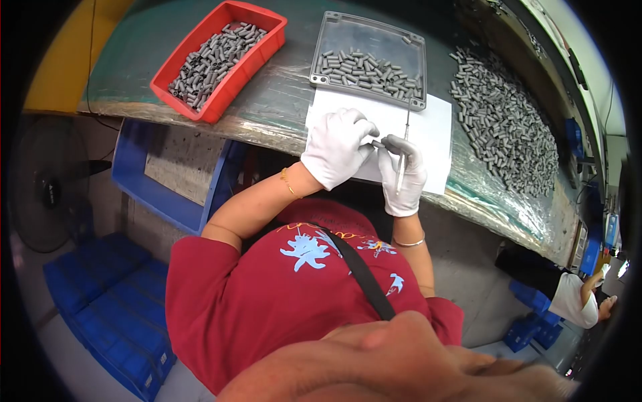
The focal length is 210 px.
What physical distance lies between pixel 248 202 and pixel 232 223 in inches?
1.71

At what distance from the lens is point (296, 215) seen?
0.376m

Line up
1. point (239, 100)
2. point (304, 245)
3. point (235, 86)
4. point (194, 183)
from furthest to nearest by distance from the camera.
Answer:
1. point (194, 183)
2. point (239, 100)
3. point (235, 86)
4. point (304, 245)

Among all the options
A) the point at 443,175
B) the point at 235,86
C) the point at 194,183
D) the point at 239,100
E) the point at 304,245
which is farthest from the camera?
the point at 194,183

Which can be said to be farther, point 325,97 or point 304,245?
point 325,97

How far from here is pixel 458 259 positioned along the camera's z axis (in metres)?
1.401

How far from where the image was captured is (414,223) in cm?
31.6

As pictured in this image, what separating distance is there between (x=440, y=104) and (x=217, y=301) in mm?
513

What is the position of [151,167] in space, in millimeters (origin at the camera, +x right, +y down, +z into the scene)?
(-802, -173, 705)

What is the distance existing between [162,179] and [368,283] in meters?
0.929

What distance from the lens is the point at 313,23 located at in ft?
1.018

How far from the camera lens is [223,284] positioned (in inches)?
7.15

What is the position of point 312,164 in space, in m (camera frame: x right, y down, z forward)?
(-0.013, -0.053, 0.274)

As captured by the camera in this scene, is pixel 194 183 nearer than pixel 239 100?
No

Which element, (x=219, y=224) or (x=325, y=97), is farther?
(x=325, y=97)

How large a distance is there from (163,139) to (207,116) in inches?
26.29

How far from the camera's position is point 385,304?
8.09 inches

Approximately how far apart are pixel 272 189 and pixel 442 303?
314mm

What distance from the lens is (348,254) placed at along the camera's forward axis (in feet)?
0.817

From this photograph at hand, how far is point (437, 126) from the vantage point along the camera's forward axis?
0.365m

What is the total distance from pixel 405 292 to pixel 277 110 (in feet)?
1.165

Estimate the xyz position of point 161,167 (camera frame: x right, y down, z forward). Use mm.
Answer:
(-720, -165, 698)

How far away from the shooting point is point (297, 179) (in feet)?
0.929
